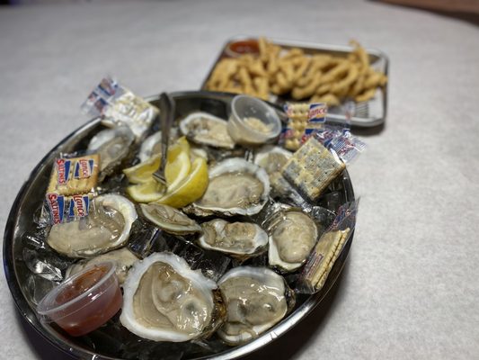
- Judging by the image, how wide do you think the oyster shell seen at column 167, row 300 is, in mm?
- The oyster shell seen at column 167, row 300 measures 76 mm across.
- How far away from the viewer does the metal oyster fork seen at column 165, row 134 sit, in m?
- From the lens, the metal oyster fork seen at column 165, row 134 is about 0.636 m away.
